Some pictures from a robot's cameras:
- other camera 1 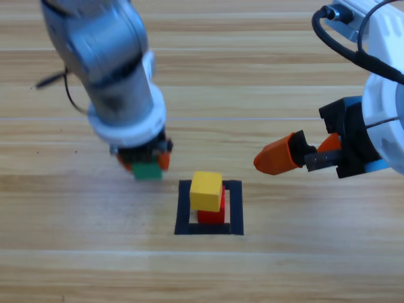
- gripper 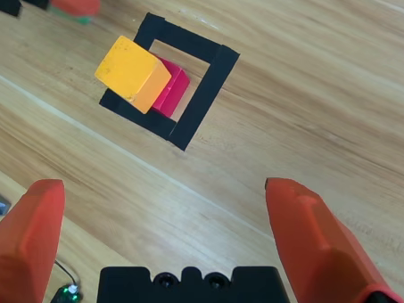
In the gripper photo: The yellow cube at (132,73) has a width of 5.2 centimeters.
